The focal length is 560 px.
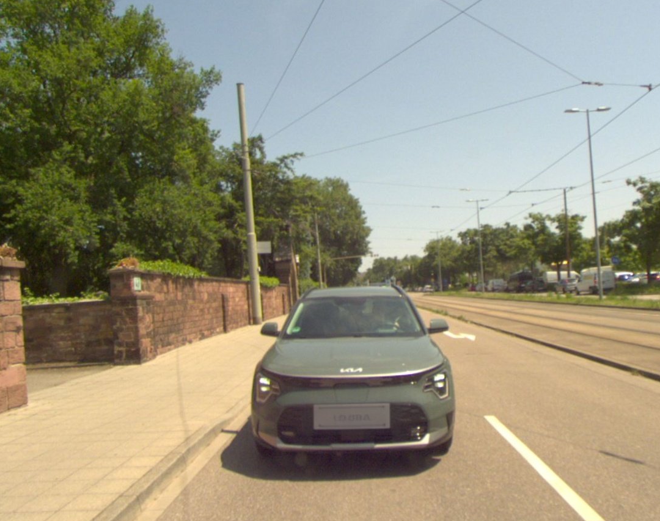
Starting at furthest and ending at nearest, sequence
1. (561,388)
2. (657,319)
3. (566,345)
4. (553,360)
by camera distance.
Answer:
1. (657,319)
2. (566,345)
3. (553,360)
4. (561,388)

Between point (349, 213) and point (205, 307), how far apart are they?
6040cm

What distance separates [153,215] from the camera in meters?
28.5

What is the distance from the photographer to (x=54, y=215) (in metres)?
23.5

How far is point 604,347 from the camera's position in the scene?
12278 millimetres

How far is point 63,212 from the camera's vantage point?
23.9m

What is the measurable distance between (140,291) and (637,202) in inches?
1718

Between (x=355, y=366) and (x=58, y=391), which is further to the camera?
(x=58, y=391)

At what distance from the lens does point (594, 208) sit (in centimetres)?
2805

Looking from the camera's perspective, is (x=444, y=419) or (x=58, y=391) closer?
(x=444, y=419)

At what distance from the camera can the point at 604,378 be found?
912cm

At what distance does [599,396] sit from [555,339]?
7.37m

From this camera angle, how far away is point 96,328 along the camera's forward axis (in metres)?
12.6

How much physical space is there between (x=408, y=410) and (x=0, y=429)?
18.1 feet

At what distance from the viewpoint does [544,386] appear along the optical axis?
8664mm

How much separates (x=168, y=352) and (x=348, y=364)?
10.3 meters

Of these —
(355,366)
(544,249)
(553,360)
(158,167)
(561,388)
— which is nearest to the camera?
(355,366)

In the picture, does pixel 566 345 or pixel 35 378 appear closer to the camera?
pixel 35 378

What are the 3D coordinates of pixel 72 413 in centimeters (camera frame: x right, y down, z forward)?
(-354, 215, 785)

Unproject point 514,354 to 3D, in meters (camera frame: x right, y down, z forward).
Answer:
(4.37, 2.22, 12.70)

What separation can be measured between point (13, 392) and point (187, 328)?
8.40m

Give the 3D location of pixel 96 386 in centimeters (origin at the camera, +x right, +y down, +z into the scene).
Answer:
(-428, 235, 1045)

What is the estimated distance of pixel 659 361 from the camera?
9.90 metres
